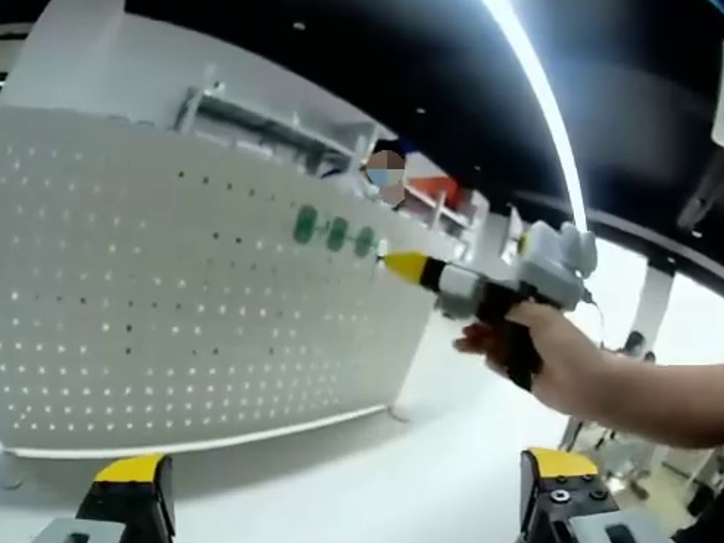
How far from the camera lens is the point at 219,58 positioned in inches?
82.40

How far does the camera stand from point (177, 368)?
0.288m

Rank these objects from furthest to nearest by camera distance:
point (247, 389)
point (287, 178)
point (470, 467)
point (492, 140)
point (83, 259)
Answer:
point (492, 140)
point (470, 467)
point (247, 389)
point (287, 178)
point (83, 259)

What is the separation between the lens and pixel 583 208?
3.450 m

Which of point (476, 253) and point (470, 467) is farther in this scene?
point (476, 253)

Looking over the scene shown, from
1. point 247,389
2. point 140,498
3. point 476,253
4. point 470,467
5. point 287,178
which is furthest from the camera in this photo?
point 476,253

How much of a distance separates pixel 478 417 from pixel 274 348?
58.8 centimetres

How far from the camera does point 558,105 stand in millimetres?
2162

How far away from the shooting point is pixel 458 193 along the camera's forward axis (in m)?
4.736

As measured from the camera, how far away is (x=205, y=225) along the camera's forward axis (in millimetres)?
275

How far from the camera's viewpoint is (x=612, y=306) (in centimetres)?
370.4

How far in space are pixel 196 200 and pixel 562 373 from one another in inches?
13.91

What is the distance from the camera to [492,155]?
3664mm

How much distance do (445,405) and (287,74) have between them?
307.1 centimetres

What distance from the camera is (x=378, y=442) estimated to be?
0.488 metres

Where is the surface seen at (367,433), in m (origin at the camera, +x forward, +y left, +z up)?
(0.506, -0.012, -0.287)

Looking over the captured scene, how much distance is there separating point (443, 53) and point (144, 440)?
294.7 centimetres

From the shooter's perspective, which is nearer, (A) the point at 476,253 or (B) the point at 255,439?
(B) the point at 255,439

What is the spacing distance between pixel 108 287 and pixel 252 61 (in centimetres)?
296.8

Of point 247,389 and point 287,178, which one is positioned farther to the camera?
point 247,389

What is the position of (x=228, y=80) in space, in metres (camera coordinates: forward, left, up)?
(2.228, 1.131, 1.748)

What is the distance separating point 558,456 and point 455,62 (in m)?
2.960

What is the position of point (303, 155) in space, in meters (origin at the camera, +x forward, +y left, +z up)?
(2.959, 0.563, 1.178)
